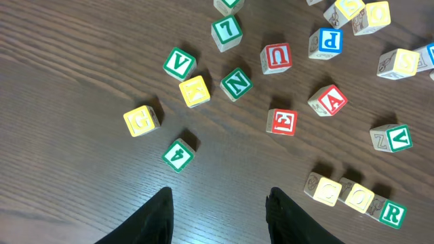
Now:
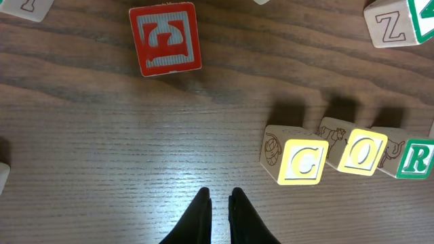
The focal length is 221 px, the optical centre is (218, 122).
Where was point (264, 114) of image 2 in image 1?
[311, 166]
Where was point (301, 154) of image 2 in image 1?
[327, 187]
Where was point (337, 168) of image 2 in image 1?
[344, 202]
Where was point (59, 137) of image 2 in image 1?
[219, 146]
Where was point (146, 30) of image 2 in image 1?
[278, 116]
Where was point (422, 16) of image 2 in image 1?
[393, 140]
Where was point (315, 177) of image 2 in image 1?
[332, 202]
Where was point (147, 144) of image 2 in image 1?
[253, 162]
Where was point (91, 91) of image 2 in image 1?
[240, 131]
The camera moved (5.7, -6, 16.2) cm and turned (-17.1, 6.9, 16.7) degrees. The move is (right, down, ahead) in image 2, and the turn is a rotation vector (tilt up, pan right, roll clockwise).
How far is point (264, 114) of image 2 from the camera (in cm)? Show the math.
Match in image 1: (311, 166)
Lens distortion: small
Without the rotation = (311, 166) rotated by (17.1, -6.9, -16.7) degrees = (280, 76)
Disparity in y = 76 - 114 = -38 px
Pixels from centre = 76 - 122 = -46 px
Depth = (focal length · move down - pixels from centre · move ahead) / disparity = (221 · (-6) - (-46) · 16.2) / (-38) = (-1326 - (-745.2)) / (-38) = -580.8 / (-38) = 15.3 cm
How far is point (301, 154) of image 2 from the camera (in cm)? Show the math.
Match in image 1: (327, 187)
Lens distortion: small
Without the rotation = (327, 187) rotated by (17.1, -6.9, -16.7) degrees = (298, 91)
Disparity in y = 91 - 154 = -63 px
Pixels from centre = 91 - 122 = -31 px
Depth = (focal length · move down - pixels from centre · move ahead) / disparity = (221 · (-6) - (-31) · 16.2) / (-63) = (-1326 - (-502.2)) / (-63) = -823.8 / (-63) = 13.1 cm
